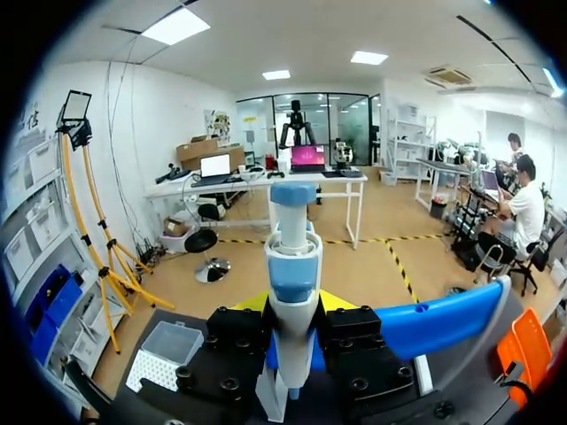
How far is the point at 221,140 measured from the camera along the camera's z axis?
4017mm

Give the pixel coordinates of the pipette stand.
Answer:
(443, 320)

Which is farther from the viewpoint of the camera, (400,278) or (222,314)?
(400,278)

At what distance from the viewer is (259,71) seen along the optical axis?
10.082 feet

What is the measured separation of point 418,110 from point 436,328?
477.9 cm

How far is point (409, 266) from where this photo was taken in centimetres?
150.9

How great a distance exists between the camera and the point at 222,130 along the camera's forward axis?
13.336 ft

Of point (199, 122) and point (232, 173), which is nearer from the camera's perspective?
point (232, 173)

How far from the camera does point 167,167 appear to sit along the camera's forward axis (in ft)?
7.70

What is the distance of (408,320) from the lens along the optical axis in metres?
0.11

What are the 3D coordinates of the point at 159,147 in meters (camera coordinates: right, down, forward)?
(-1.954, -1.095, 2.108)

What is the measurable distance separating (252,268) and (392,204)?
7.723 ft

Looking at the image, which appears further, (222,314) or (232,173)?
(232,173)

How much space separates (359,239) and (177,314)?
1905 millimetres

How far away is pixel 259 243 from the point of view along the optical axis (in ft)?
6.77

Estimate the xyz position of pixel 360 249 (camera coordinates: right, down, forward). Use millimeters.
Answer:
(693, 284, 1833)

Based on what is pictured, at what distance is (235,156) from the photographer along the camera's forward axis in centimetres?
307.7

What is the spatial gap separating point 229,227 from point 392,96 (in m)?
4.48
